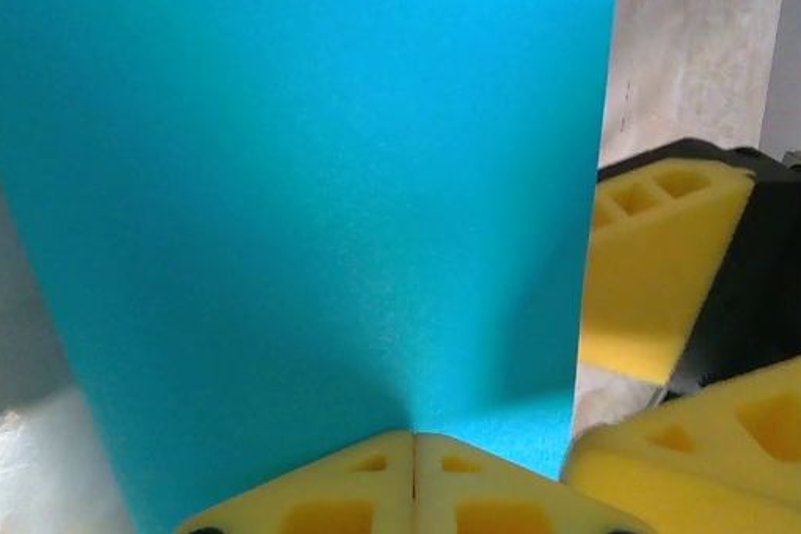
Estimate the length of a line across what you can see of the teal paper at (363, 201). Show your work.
True size ≈ 7.9 cm
Endpoints: (10, 201), (589, 201)
Apparent size = 589 - 10 = 579 px
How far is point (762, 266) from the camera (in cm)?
14.7
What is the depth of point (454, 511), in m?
0.069
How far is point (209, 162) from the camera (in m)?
0.073
